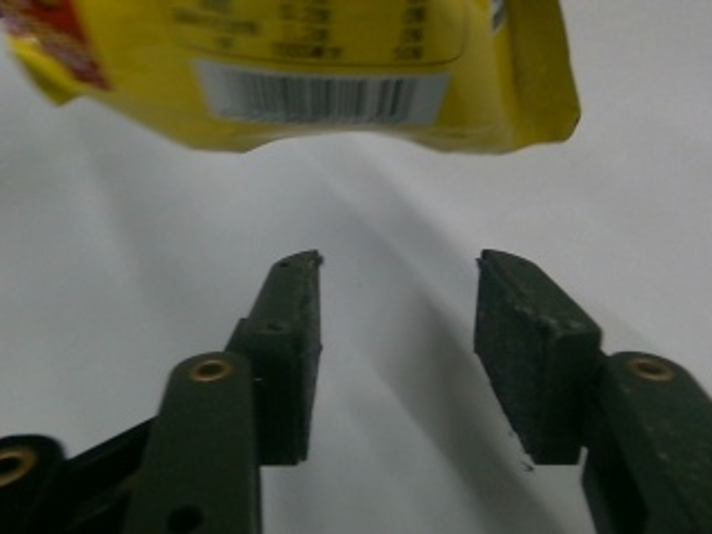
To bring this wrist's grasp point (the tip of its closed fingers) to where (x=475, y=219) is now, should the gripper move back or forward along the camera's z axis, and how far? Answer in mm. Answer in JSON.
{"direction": "forward", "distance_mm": 33}

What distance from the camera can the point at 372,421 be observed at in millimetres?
120

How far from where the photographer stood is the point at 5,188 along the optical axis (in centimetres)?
20.6

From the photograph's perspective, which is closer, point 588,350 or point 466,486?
point 588,350

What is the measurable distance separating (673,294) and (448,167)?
7.4 centimetres

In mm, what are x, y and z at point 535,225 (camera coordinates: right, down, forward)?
(52, -12, 140)

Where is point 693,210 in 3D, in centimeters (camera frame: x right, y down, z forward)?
(9.3, -1.6, 13.1)

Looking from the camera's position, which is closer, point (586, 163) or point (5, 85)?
point (586, 163)

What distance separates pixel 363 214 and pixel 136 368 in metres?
0.083

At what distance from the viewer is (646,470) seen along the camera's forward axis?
0.053m

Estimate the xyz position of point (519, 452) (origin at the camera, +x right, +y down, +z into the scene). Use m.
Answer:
(0.037, 0.042, 0.109)

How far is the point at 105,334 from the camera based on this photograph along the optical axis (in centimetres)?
15.4

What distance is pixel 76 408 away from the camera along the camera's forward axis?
0.142m

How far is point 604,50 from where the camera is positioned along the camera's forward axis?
6.76 inches

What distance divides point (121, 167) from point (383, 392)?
0.145m

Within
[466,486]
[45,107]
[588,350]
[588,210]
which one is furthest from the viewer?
[45,107]

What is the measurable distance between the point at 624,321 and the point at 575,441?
59mm

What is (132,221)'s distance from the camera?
0.179 metres

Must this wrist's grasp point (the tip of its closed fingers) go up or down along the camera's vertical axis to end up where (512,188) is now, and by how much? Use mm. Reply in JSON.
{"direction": "up", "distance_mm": 31}

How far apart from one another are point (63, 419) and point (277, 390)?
101mm

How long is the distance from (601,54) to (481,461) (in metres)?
0.148

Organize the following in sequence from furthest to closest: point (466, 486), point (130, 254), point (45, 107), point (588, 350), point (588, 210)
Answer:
point (45, 107) > point (130, 254) > point (588, 210) > point (466, 486) > point (588, 350)

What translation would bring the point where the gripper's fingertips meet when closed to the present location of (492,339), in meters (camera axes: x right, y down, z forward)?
(0.015, 0.007, -0.022)

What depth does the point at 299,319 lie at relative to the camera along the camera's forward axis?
80 millimetres

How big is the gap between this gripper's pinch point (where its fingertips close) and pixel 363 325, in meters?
0.026

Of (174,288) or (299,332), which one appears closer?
(299,332)

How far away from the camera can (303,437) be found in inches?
3.10
